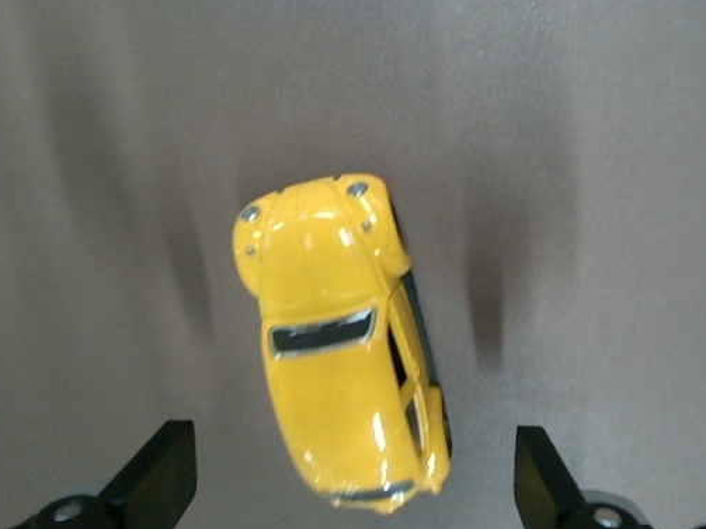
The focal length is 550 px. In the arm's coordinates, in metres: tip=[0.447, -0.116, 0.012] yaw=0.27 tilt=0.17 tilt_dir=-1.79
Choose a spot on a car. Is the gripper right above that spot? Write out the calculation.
Car: pixel (338, 355)
Where the gripper would land: (356, 455)
Error right in the picture: about -0.002 m
Error up in the picture: about 0.038 m
Picture right, in the arm's axes = (cos(yaw), sin(yaw)) = (cos(0.27), sin(0.27)) = (0.964, 0.267)
Picture up, in the arm's axes = (-sin(yaw), cos(yaw)) = (-0.267, 0.964)
Move = error right * picture right + error up * picture up = -0.002 * (0.964, 0.267) + 0.038 * (-0.267, 0.964) = (-0.012, 0.036) m
Target = tip + move = (0.447, -0.116) + (-0.012, 0.036) = (0.435, -0.080) m
Length of the move = sqrt((-0.012)^2 + 0.036^2) = 0.038 m
Lined up (within 0.02 m)? 0.038 >= 0.02, so no
